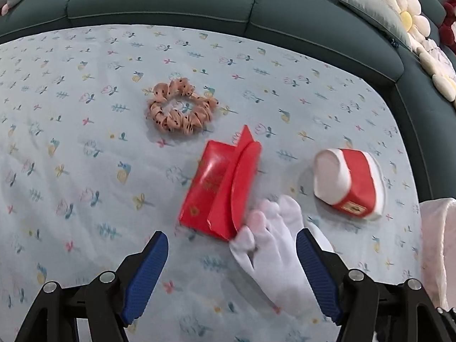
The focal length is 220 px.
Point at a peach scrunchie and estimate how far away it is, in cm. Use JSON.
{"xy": [173, 121], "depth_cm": 20.5}
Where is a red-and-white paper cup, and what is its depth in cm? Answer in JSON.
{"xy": [349, 177], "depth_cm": 18.8}
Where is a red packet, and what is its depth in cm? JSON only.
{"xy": [215, 203], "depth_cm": 16.3}
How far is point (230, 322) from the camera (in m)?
0.15
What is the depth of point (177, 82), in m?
0.23
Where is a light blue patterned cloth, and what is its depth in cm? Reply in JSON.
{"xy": [61, 177], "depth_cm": 17.2}
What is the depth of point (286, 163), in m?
0.23
